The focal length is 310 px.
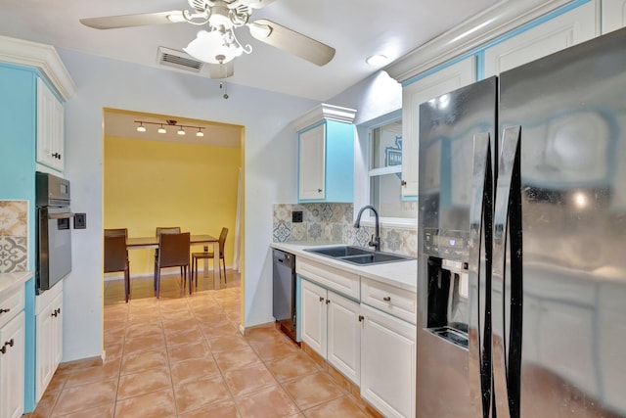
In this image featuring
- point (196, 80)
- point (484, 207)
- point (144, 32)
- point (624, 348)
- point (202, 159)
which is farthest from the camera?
point (202, 159)

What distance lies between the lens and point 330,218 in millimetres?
3395

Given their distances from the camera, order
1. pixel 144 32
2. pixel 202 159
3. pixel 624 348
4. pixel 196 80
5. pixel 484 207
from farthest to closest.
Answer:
pixel 202 159
pixel 196 80
pixel 144 32
pixel 484 207
pixel 624 348

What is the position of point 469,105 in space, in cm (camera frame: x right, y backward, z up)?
(55, -110, 37)

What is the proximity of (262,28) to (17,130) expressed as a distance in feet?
5.22

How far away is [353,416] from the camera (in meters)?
1.87

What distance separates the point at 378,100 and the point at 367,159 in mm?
588

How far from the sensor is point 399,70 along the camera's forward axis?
1956 millimetres

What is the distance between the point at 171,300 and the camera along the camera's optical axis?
13.7 ft

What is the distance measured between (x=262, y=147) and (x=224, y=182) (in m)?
3.18

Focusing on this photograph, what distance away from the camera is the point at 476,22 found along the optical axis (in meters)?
1.48

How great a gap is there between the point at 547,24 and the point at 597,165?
0.91m

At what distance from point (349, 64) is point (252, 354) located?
257 cm

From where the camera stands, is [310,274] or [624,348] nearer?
[624,348]

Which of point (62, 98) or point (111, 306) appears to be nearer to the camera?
point (62, 98)

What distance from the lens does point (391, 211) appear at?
281cm

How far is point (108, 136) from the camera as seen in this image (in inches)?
203

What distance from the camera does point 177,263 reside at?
14.6 ft

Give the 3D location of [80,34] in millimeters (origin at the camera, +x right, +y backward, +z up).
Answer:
(-1628, -2186, 1220)

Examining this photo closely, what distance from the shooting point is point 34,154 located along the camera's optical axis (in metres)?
1.87

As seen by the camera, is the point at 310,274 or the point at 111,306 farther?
the point at 111,306

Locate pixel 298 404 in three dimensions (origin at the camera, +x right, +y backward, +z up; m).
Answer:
(-0.09, -1.99, -1.25)

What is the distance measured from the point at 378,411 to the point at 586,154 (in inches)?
66.3
